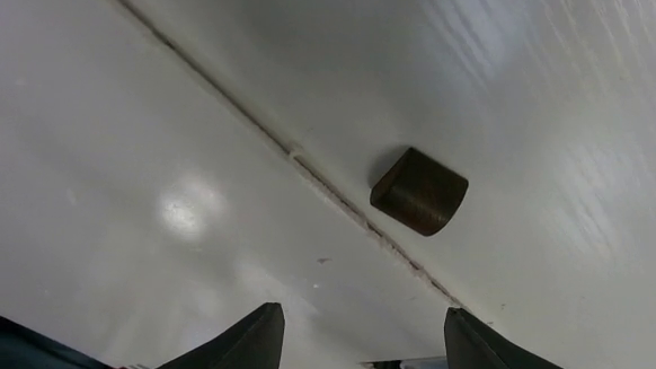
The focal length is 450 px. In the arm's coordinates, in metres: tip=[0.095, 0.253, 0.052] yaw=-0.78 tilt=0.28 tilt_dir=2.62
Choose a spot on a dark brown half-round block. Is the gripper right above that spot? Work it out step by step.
Dark brown half-round block: pixel (419, 192)
Spot straight below the gripper: (397, 198)
Gap right in the picture ≈ 0.009 m
Gap up in the picture ≈ 0.003 m
Picture right, in the arm's axes = (cos(yaw), sin(yaw)) = (cos(-0.78), sin(-0.78)) = (0.711, -0.703)
Picture up, in the arm's axes = (-sin(yaw), cos(yaw)) = (0.703, 0.711)
Move = gap right * picture right + gap up * picture up = 0.009 * (0.711, -0.703) + 0.003 * (0.703, 0.711) = (0.009, -0.004) m
New position = tip + move = (0.095, 0.253) + (0.009, -0.004) = (0.104, 0.249) m
Length of the move = sqrt(0.009^2 + (-0.004)^2) = 0.010 m
Lined up (within 0.02 m)? 0.010 < 0.02, so yes
